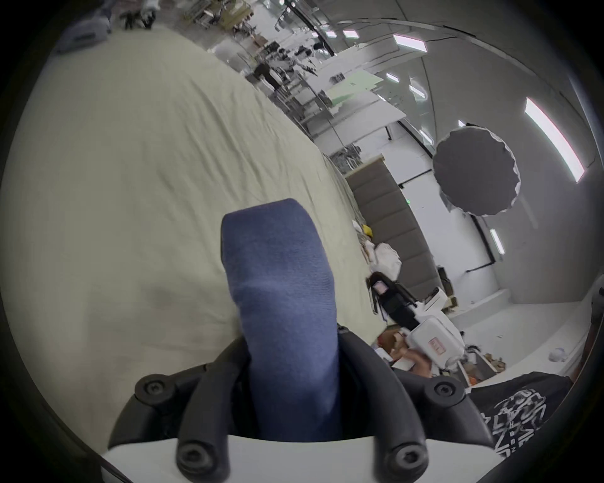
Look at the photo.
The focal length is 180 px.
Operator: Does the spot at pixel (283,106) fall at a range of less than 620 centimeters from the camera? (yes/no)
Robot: Yes.
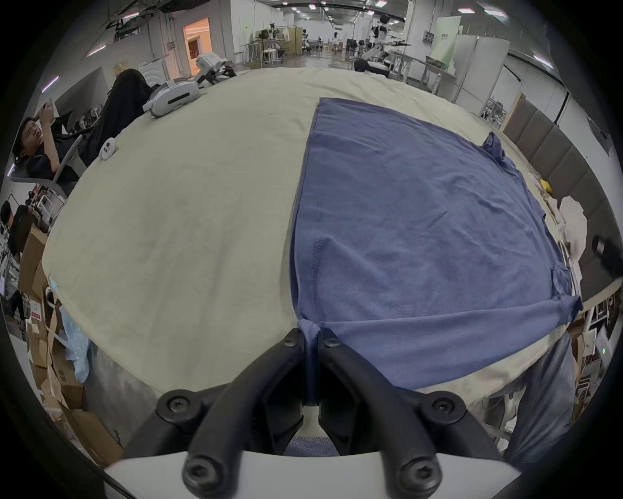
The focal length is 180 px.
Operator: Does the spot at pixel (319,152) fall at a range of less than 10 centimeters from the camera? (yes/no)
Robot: No.
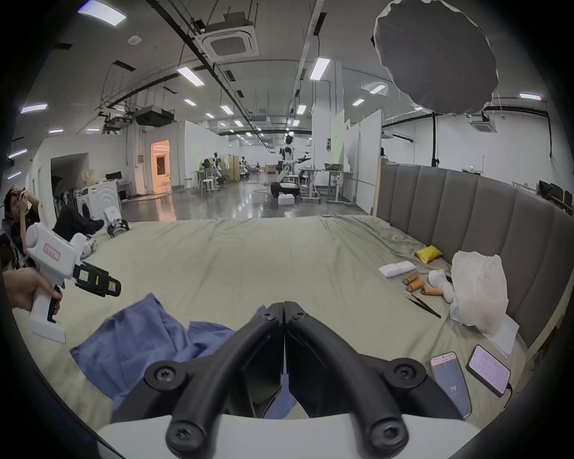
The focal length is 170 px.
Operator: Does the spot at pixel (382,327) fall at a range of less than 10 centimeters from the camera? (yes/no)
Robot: No.
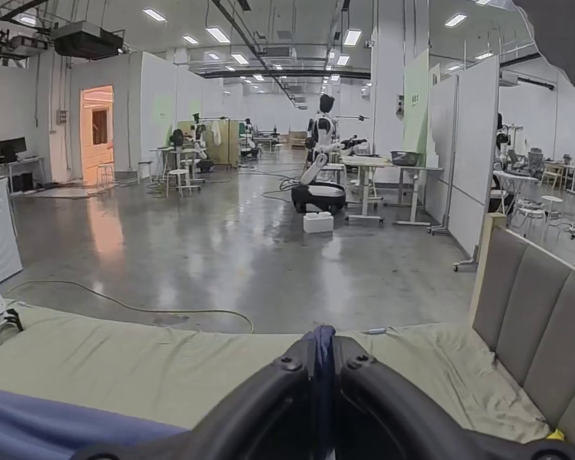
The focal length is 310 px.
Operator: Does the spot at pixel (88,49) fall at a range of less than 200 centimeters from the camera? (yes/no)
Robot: No.
